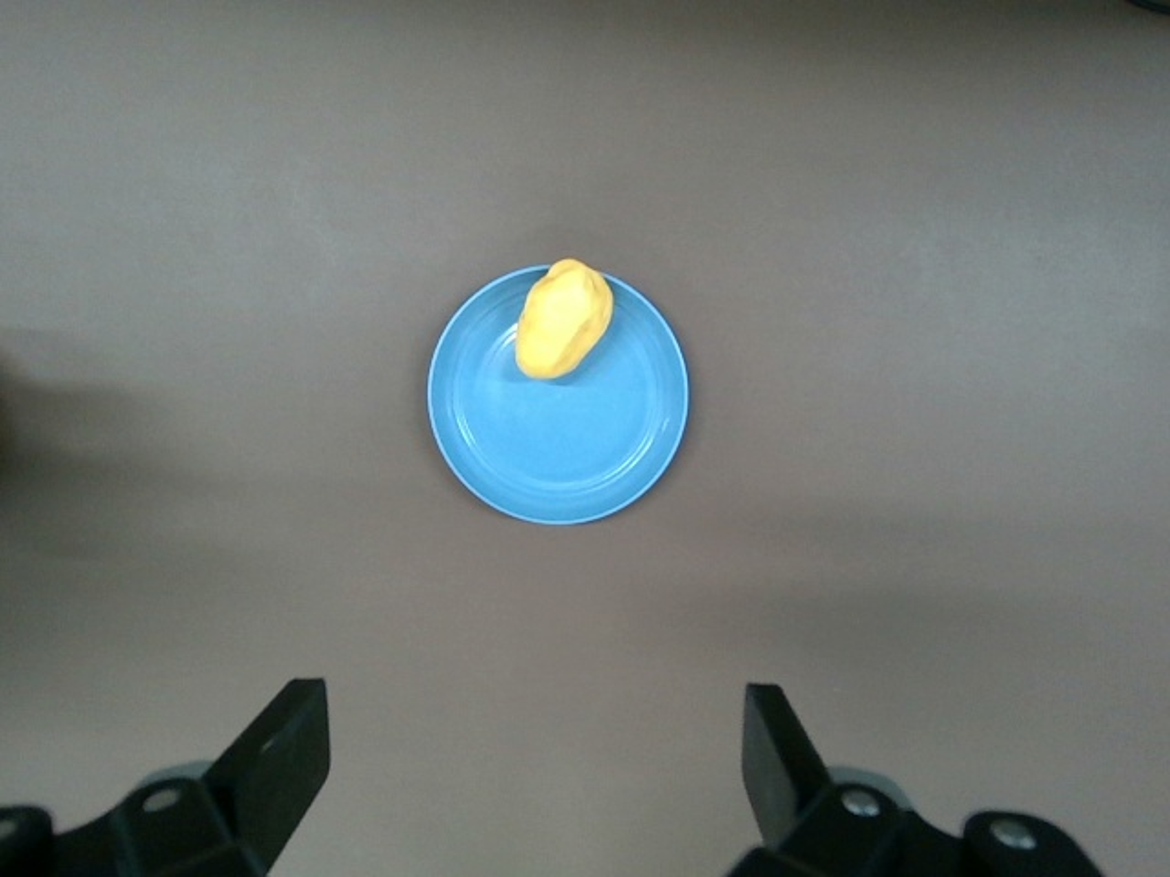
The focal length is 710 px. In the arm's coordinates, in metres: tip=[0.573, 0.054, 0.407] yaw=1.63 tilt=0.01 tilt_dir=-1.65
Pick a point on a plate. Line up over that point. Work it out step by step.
Plate: at (567, 448)
Spot straight below the gripper: (575, 458)
Error right in the image ≈ -0.006 m
Error up in the image ≈ 0.007 m
Image right, in the arm's axes = (cos(yaw), sin(yaw)) = (cos(1.63), sin(1.63)) = (-0.059, 0.998)
Image up, in the arm's axes = (-sin(yaw), cos(yaw)) = (-0.998, -0.059)
Move = error right × image right + error up × image up = -0.006 × (-0.059, 0.998) + 0.007 × (-0.998, -0.059) = (-0.007, -0.006) m
New position = tip + move = (0.573, 0.054) + (-0.007, -0.006) = (0.566, 0.048) m
Length of the move = √((-0.007)² + (-0.006)²) = 0.009 m
Lined up before moving (within 0.02 m)? 0.009 < 0.02, so yes
